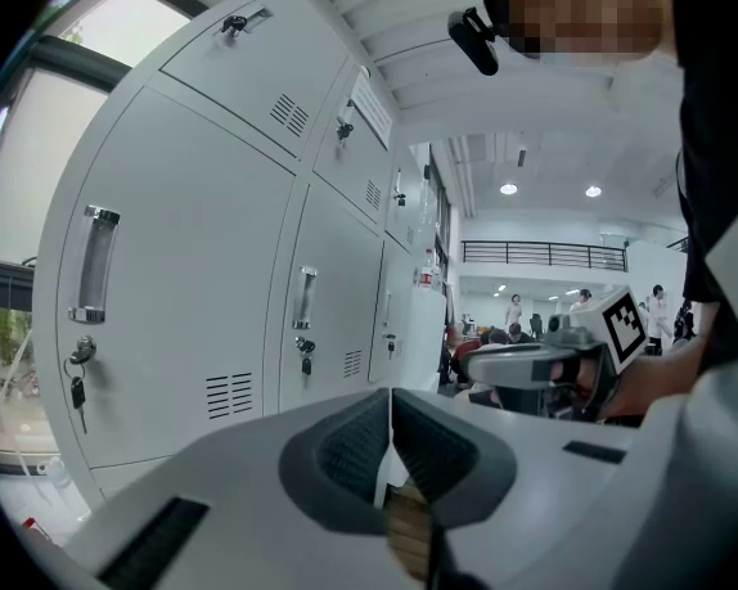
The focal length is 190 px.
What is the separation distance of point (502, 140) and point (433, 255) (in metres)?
4.865

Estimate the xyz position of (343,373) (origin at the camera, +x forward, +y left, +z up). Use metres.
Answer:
(0.447, 0.061, -0.187)

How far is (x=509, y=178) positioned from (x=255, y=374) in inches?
256.61

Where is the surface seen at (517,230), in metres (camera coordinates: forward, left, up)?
(4.703, -4.420, 1.942)

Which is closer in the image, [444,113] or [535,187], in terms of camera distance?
[444,113]

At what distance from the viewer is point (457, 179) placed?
4.835 metres

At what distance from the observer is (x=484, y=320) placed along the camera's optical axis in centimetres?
481.2

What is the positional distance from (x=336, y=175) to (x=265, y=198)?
0.184m

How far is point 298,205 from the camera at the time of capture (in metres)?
0.309

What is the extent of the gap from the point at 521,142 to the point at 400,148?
16.607 feet

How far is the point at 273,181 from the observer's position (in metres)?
0.261

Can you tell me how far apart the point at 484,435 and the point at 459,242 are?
244.33 inches

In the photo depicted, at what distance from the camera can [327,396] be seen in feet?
1.306

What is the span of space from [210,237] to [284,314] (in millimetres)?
157

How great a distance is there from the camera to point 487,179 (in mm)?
4488

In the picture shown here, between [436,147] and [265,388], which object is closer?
[265,388]

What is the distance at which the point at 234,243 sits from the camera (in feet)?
0.751

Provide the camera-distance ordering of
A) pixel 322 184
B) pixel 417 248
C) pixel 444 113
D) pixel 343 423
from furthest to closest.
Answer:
pixel 444 113, pixel 417 248, pixel 322 184, pixel 343 423

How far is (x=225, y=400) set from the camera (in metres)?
0.221

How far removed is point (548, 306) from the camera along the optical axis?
13.650ft

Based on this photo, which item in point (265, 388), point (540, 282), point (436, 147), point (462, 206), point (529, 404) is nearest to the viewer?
point (529, 404)

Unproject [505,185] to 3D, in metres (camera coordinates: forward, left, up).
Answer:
(4.383, -3.919, 3.202)

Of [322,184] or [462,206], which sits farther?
[462,206]
